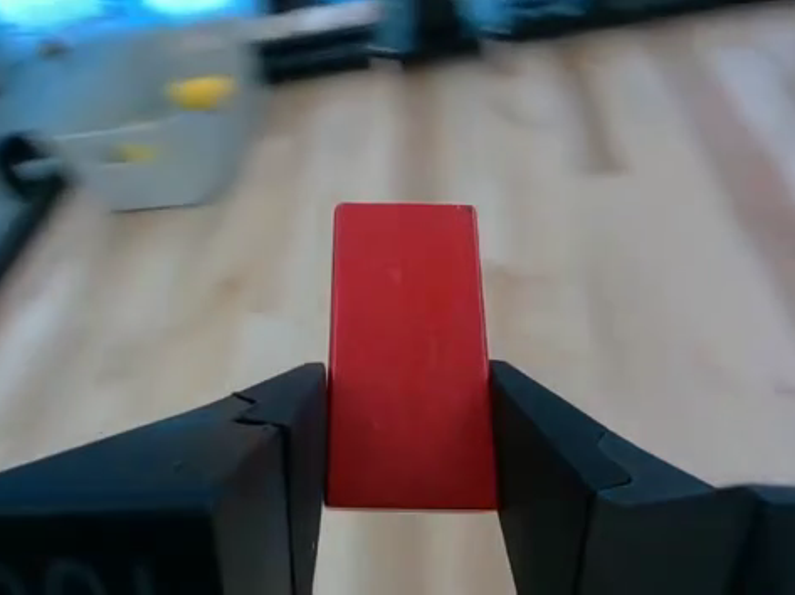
How long is the red block at (407, 353) in reality? Answer in meters.
0.058 m

For a 0.07 m opening, is the red block at (407, 353) narrow enough? Return a boolean.
true

If I'm looking through this camera, how far away is the red block at (407, 353)? Answer in meters.
0.100 m

